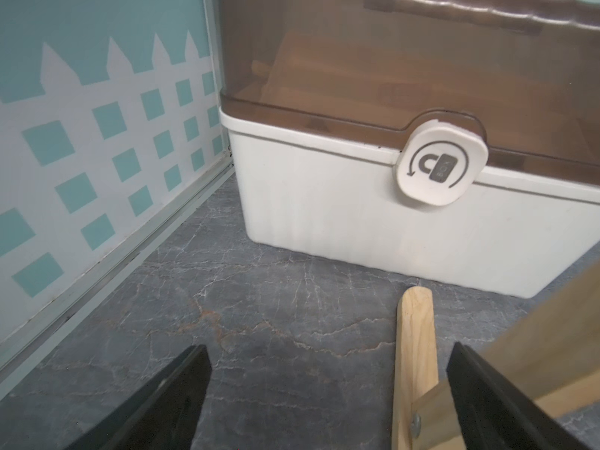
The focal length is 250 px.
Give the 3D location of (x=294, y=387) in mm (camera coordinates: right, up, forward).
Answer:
(-2, -108, 181)

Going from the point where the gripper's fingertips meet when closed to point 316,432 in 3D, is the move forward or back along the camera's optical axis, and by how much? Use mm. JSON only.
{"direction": "forward", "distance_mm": 67}

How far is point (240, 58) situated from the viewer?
0.501 feet

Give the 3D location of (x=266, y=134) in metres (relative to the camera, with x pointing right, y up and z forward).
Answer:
(-0.021, 0.058, 0.171)

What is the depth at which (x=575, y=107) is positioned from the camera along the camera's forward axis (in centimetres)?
12.2

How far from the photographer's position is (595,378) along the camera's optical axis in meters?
0.06

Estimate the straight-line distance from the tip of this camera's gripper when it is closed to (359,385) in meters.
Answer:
0.11

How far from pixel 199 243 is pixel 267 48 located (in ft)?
0.63

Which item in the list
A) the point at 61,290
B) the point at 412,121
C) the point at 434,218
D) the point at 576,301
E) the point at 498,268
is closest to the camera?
the point at 576,301

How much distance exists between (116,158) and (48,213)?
8.0 cm

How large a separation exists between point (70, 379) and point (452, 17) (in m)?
0.31

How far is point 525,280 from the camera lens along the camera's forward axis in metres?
0.20

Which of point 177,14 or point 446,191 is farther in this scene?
point 177,14

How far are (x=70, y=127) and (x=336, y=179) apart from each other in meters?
0.26

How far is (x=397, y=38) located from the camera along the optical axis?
0.13 metres

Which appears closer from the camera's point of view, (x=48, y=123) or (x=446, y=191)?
(x=446, y=191)

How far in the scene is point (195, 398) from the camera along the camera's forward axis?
94mm

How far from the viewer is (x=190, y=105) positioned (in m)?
0.38

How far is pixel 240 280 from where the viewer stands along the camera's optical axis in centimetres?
24.3

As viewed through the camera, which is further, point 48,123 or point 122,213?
point 122,213

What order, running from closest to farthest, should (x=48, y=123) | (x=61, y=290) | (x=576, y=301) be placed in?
1. (x=576, y=301)
2. (x=48, y=123)
3. (x=61, y=290)

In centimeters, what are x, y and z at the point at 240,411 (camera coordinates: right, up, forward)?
(-3.7, -11.4, 17.2)

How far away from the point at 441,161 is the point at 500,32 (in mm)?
64

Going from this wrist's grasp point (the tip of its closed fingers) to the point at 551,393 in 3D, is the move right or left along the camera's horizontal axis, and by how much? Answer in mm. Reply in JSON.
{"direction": "right", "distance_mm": 68}

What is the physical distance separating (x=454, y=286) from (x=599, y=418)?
0.13 metres

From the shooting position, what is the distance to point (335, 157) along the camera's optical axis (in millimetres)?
168

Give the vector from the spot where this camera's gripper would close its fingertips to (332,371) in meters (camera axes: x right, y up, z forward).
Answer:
(0.015, -0.055, 0.093)
